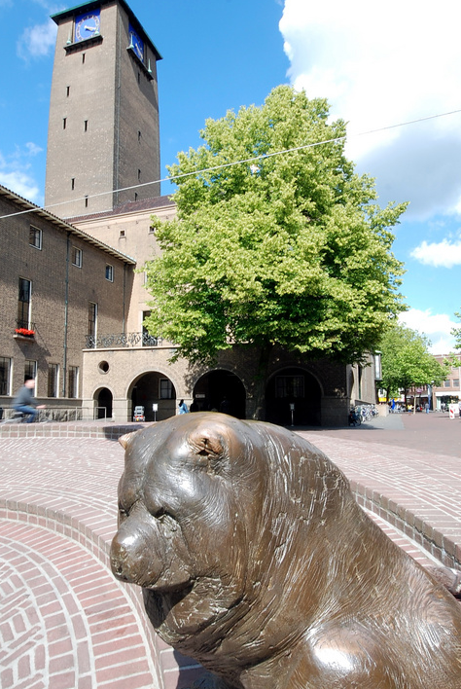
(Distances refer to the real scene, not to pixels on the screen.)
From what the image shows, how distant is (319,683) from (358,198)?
19.2 meters

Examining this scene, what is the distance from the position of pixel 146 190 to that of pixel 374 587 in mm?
46934

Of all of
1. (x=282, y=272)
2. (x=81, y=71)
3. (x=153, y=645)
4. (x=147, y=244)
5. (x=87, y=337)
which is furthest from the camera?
(x=81, y=71)

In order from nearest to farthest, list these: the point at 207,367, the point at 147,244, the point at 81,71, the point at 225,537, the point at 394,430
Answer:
the point at 225,537 → the point at 394,430 → the point at 207,367 → the point at 147,244 → the point at 81,71

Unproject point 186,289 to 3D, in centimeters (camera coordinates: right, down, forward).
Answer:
(-177, -215, 1912)

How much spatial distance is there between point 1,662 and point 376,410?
4580 centimetres

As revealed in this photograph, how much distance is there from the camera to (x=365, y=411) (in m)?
33.1

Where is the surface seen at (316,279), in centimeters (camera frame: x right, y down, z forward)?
(272, -202, 1535)

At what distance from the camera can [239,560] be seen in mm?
1161

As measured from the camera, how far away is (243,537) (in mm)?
1169

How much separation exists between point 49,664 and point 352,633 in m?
2.29

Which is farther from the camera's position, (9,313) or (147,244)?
(147,244)

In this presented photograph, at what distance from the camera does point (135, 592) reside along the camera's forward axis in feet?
9.65

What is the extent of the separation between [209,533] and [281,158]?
55.4ft

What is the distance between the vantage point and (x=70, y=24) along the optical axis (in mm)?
42863

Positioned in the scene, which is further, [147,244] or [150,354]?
[147,244]

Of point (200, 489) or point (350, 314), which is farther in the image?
point (350, 314)

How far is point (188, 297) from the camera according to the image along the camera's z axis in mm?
17228

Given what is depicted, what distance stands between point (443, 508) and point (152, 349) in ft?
77.0

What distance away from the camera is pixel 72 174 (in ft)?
131

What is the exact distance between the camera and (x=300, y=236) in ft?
50.3

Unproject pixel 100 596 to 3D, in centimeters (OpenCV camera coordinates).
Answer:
(-93, 181, 330)

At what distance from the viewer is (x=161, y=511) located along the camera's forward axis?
1.15m
